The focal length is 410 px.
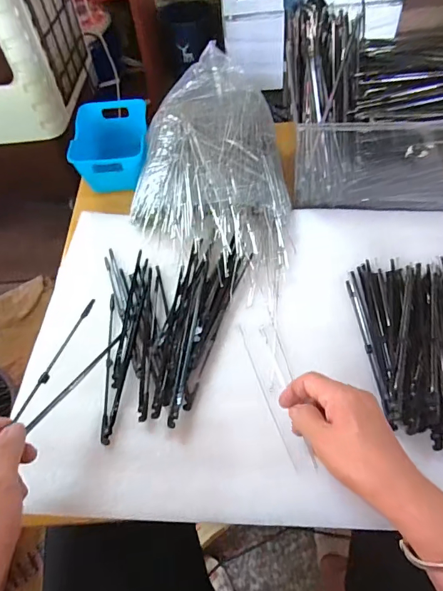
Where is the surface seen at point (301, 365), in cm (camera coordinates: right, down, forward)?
(8.4, 7.3, 42.6)

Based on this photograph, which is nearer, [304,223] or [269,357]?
[269,357]

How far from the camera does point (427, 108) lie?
18.43 inches

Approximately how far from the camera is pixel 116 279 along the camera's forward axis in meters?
0.50

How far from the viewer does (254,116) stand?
0.61m

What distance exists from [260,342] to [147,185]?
26.1 cm

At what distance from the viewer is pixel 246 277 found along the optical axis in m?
0.50

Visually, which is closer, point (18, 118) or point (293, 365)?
point (293, 365)

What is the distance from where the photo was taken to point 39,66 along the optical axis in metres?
0.90

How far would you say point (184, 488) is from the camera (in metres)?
0.37

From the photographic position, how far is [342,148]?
0.51m

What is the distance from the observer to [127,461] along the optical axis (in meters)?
0.38

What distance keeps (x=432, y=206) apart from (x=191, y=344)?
37.7 centimetres

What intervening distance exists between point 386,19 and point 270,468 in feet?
5.19

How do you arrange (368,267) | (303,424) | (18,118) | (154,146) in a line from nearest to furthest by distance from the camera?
(303,424) < (368,267) < (154,146) < (18,118)

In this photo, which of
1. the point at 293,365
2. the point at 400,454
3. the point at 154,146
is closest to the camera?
the point at 400,454

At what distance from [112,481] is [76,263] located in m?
0.27

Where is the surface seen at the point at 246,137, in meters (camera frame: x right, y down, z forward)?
(0.036, -0.227, 0.584)

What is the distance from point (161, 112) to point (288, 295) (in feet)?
1.10

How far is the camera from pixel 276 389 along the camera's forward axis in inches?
16.09

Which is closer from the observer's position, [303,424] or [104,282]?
[303,424]

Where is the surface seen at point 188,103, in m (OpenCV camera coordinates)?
(-0.048, -0.282, 0.598)

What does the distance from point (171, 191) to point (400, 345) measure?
0.33m
